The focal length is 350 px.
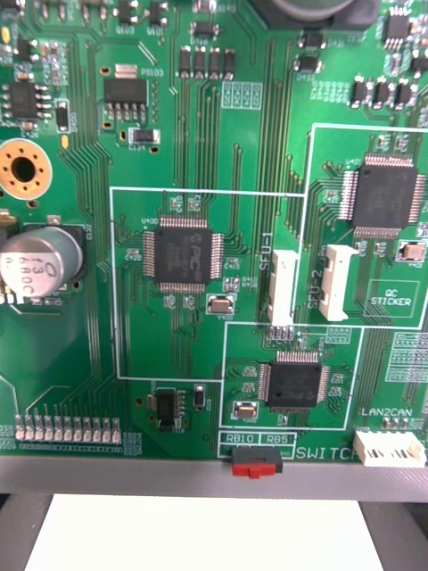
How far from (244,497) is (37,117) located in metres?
0.085

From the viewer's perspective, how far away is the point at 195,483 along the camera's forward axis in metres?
0.077

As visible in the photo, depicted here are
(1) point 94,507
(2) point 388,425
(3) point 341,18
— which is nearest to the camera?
(3) point 341,18

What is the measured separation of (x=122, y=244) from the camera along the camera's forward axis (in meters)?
0.060

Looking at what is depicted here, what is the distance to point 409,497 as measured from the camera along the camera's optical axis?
0.254ft

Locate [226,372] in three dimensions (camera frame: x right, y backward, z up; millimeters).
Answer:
(3, -68, -17)

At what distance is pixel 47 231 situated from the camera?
0.183ft

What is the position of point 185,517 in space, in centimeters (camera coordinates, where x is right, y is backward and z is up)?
(-1.8, -26.2, -17.5)

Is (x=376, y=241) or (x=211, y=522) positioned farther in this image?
(x=211, y=522)

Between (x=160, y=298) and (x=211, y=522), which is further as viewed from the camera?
(x=211, y=522)

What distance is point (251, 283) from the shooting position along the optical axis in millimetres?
63

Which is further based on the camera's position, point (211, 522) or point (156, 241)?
point (211, 522)

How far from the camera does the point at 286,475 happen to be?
0.250 feet

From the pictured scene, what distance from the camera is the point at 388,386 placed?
0.069 meters

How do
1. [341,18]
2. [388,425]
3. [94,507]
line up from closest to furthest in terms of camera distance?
[341,18] → [388,425] → [94,507]

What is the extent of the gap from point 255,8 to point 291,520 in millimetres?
312

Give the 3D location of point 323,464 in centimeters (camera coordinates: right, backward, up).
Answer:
(2.5, -7.5, -3.9)

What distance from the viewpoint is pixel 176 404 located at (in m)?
0.070

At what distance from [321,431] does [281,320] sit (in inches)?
1.16

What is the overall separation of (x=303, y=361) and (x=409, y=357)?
21mm

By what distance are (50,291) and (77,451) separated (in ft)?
0.132

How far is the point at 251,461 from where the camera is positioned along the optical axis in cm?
6.9
